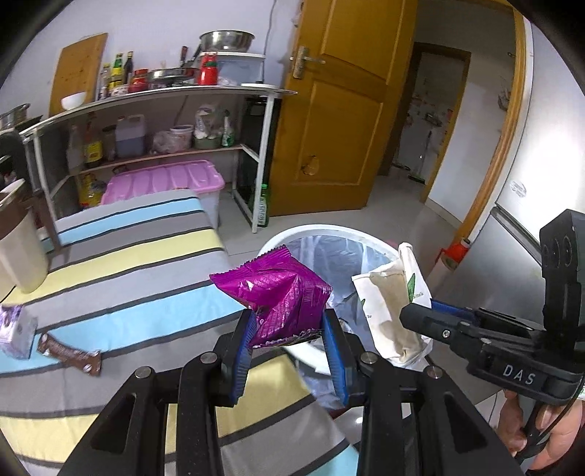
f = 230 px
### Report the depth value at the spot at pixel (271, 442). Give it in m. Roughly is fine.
0.13 m

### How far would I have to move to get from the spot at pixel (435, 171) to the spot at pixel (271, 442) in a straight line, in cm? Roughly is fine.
268 cm

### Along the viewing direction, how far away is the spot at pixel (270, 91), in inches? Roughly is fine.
28 in

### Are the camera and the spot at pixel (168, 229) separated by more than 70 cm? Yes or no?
no

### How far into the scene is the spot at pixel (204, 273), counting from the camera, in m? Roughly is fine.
0.25 m

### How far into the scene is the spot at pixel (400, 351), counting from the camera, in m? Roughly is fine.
0.14 m

